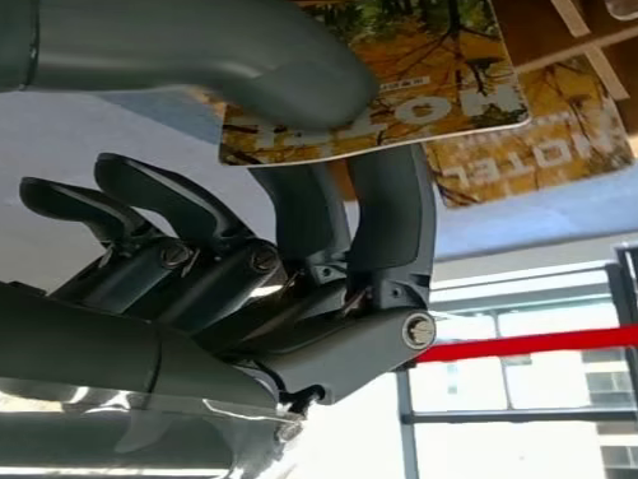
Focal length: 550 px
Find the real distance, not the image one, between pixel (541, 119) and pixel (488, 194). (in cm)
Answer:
2.8 cm.
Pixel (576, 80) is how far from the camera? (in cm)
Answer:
15.2 cm.
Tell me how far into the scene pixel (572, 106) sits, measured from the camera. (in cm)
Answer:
15.4 cm.
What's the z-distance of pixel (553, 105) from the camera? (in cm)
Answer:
15.6 cm.
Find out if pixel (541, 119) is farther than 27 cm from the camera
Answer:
No.
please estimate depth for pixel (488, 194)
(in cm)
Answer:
17.1 cm.
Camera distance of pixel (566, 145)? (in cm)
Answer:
15.7 cm.
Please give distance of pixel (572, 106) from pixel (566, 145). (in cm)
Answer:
1.1 cm.
